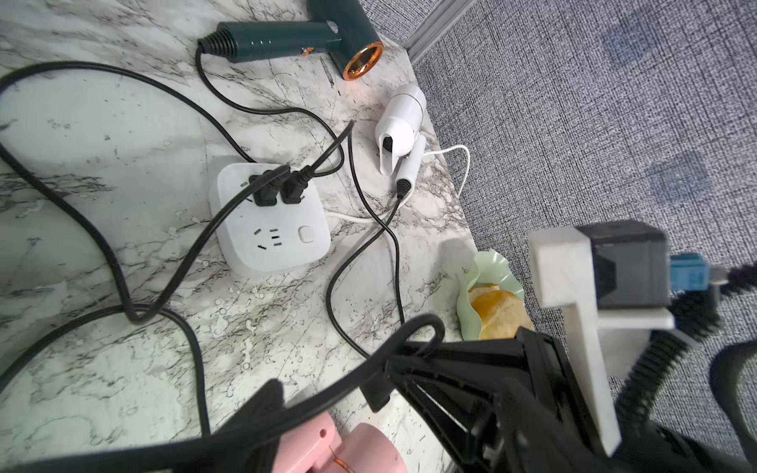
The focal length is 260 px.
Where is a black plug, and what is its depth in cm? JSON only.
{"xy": [295, 184], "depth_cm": 24.0}
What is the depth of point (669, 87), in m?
0.41
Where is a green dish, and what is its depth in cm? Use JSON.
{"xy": [490, 271], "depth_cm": 50.1}
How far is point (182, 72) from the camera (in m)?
0.24
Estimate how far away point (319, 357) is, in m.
0.26
